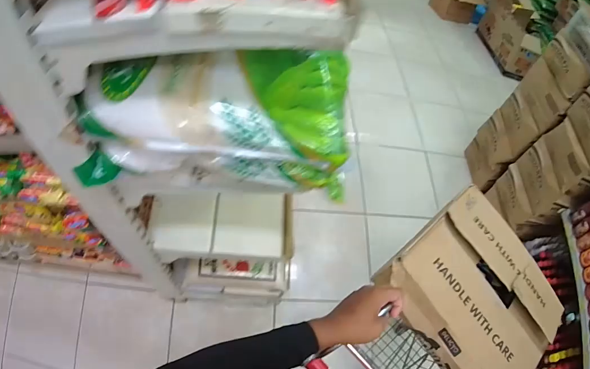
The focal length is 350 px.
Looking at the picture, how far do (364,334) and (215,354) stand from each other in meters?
0.183

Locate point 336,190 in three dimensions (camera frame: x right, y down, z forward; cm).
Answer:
(6.5, 0.9, 54.4)

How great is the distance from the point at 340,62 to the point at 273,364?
0.465m

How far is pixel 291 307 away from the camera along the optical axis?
4.516ft

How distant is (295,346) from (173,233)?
1.795 feet

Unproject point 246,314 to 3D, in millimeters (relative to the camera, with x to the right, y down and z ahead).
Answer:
(-190, 530, 1350)

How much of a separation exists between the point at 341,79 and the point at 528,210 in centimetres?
130.2

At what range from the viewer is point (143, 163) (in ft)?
1.514

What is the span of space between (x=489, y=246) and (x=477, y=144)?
117.8cm

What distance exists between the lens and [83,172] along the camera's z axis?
0.453 m

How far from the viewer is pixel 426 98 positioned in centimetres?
221.3

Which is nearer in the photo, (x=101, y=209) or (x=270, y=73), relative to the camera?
(x=270, y=73)

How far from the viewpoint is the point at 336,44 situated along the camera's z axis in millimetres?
323

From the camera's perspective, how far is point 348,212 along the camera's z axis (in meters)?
1.553

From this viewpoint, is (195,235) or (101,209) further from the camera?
(195,235)

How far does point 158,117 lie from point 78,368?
1292 mm

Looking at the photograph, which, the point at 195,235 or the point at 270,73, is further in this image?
the point at 195,235

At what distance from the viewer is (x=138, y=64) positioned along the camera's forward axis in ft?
1.393

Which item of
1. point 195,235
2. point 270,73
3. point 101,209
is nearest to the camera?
point 270,73

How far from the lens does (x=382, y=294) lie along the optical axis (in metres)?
0.434

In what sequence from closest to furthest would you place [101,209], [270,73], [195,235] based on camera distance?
[270,73] < [101,209] < [195,235]

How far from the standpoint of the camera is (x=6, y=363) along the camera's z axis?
3.351ft

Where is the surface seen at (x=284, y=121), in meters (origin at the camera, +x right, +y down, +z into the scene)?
(-0.012, -0.082, 0.448)
